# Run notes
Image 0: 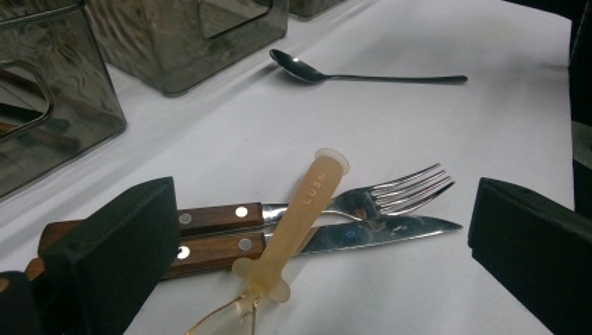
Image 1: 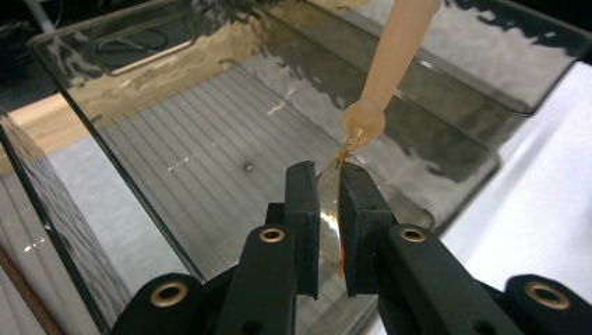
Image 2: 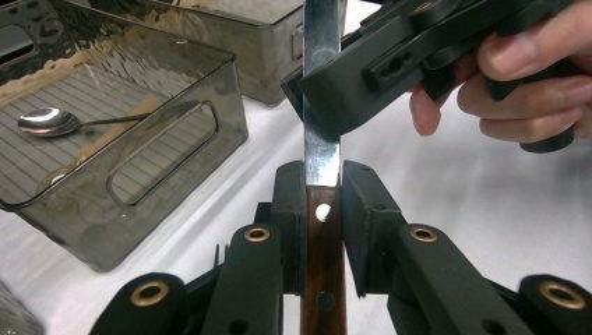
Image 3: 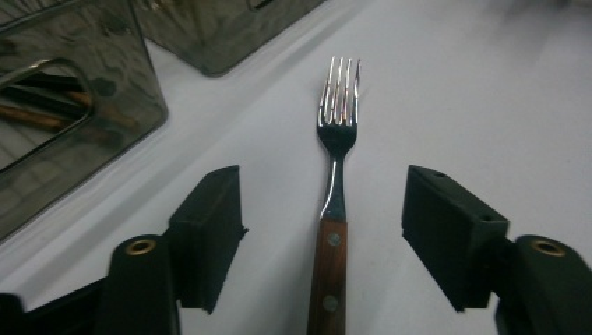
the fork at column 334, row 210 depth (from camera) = 148 mm
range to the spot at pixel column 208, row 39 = 175 mm
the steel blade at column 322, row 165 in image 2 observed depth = 91 mm
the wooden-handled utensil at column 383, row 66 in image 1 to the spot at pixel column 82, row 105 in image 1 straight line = 239 mm
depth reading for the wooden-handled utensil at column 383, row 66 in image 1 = 115 mm
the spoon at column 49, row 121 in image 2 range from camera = 263 mm
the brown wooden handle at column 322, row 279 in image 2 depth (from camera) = 83 mm
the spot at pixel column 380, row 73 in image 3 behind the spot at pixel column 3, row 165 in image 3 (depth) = 66 mm
